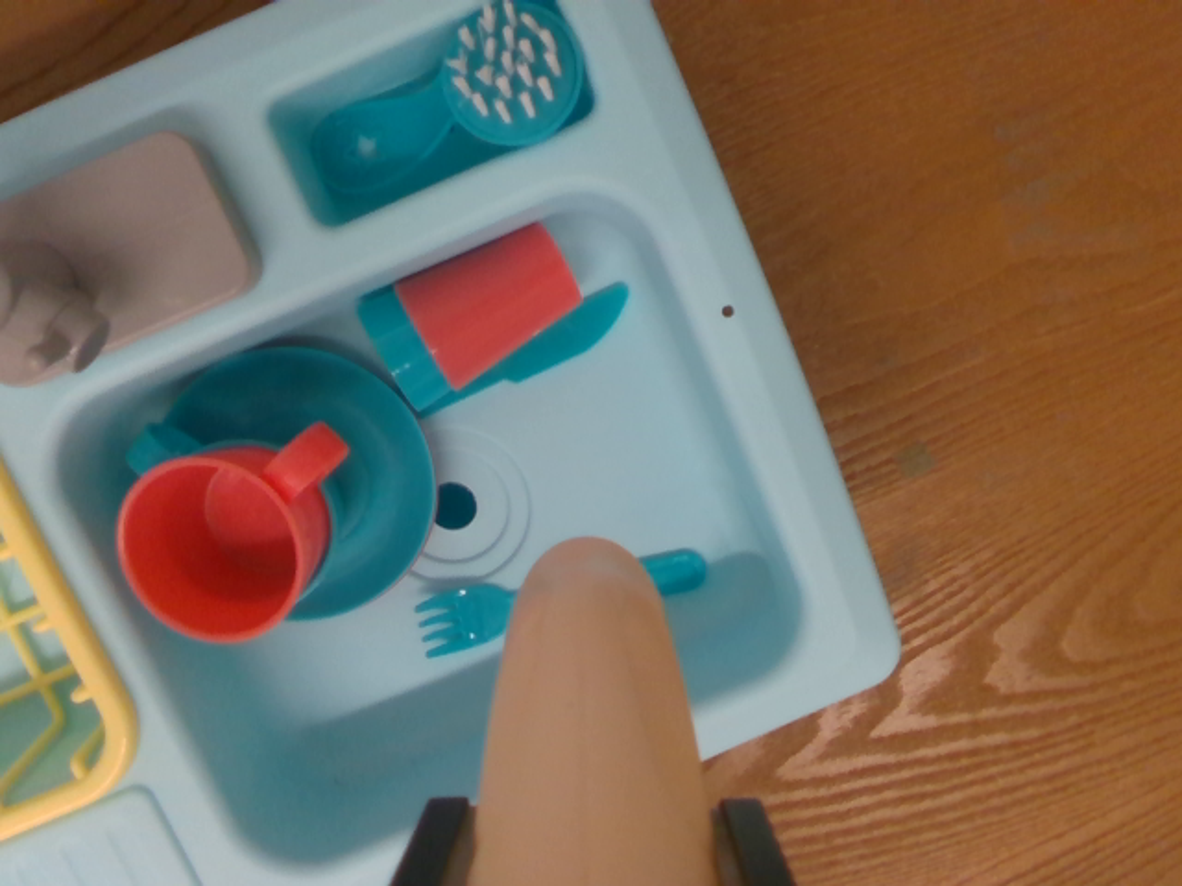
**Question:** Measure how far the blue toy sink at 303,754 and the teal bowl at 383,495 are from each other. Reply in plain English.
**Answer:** About 0.101 metres apart.

